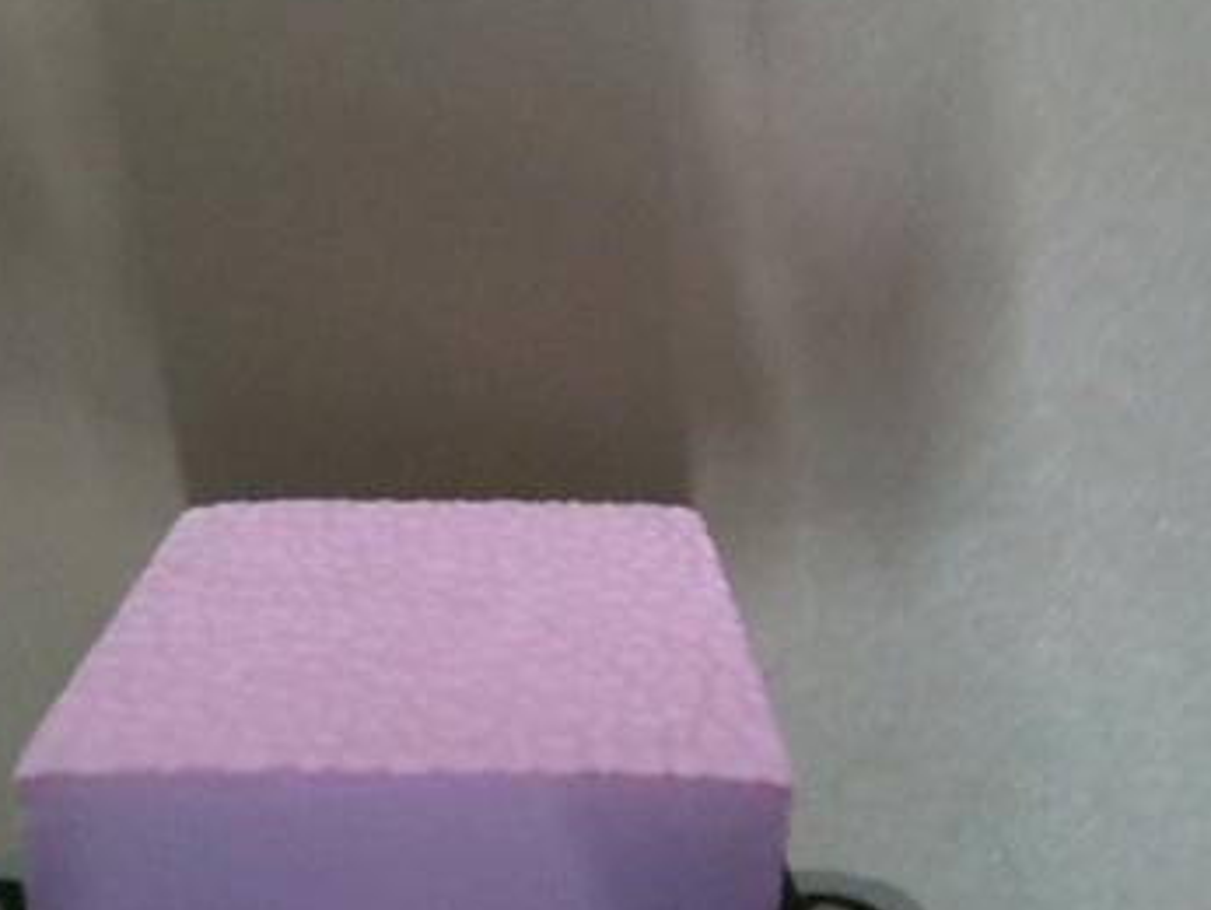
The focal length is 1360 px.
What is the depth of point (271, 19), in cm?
16.9
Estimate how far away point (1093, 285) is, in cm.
16.0
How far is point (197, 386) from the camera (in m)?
0.184
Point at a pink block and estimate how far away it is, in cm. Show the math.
Position in the image: (407, 792)
Opposite edges: (22, 826), (785, 826)
Apparent size = 785 - 22 = 763 px
Actual size: about 5.9 cm
Depth = focal length * actual size / apparent size = 1360 * 5.9 / 763 = 10.5 cm
